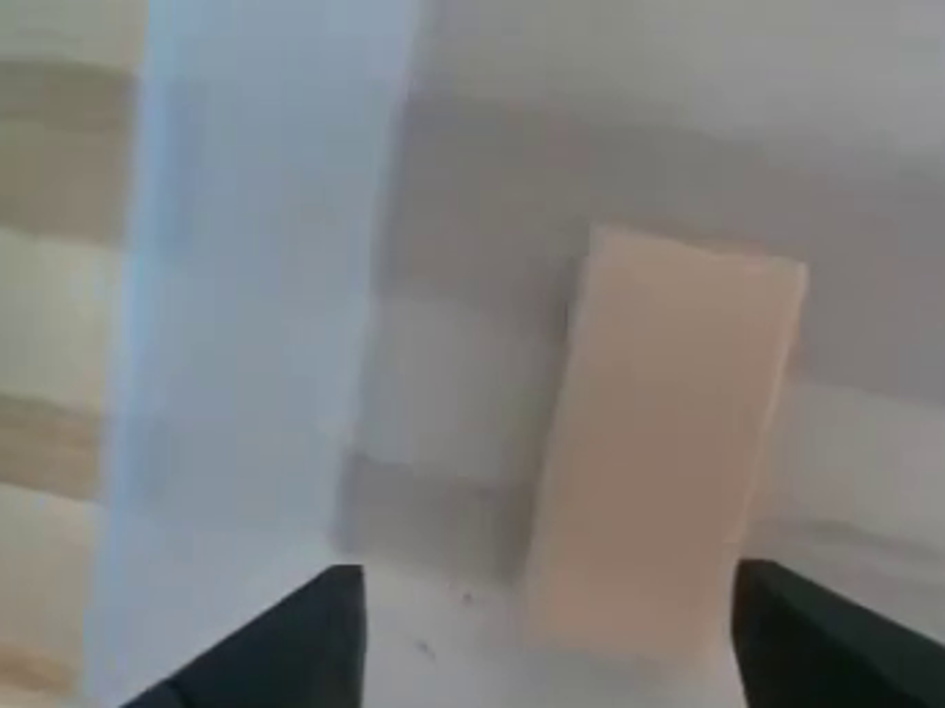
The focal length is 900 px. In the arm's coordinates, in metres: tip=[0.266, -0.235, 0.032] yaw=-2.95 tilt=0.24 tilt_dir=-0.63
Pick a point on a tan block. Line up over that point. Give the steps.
Tan block: at (659, 444)
Spot straight below the gripper: (575, 534)
Error right in the picture ≈ 0.012 m
Error up in the picture ≈ 0.014 m
Picture right, in the arm's axes = (cos(yaw), sin(yaw)) = (cos(-2.95), sin(-2.95)) = (-0.982, -0.190)
Picture up, in the arm's axes = (-sin(yaw), cos(yaw)) = (0.190, -0.982)
Move = error right × picture right + error up × picture up = 0.012 × (-0.982, -0.190) + 0.014 × (0.190, -0.982) = (-0.009, -0.016) m
New position = tip + move = (0.266, -0.235) + (-0.009, -0.016) = (0.257, -0.251) m
Length of the move = √((-0.009)² + (-0.016)²) = 0.018 m
Lined up before moving (within 0.02 m)? 0.018 < 0.02, so yes
